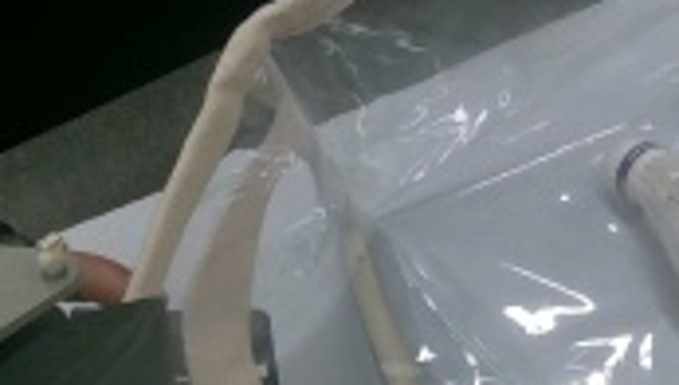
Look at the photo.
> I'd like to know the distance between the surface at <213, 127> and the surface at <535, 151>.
About 0.229 metres.
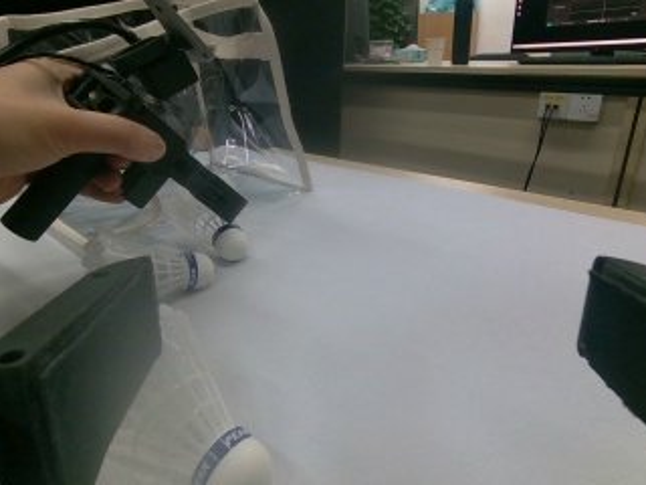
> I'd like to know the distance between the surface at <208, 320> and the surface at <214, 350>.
About 0.031 metres.
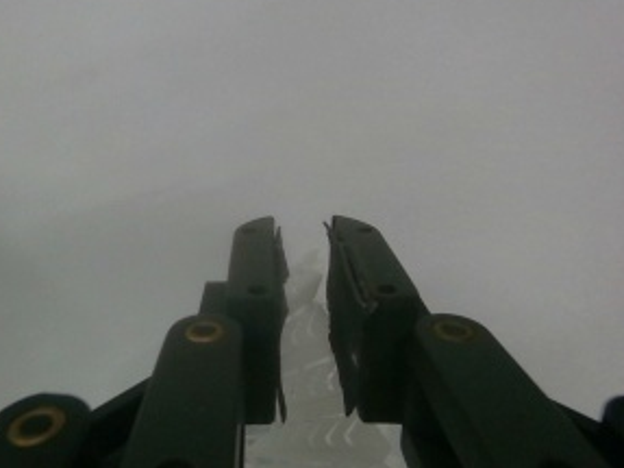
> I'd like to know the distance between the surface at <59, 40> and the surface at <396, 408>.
About 0.192 metres.
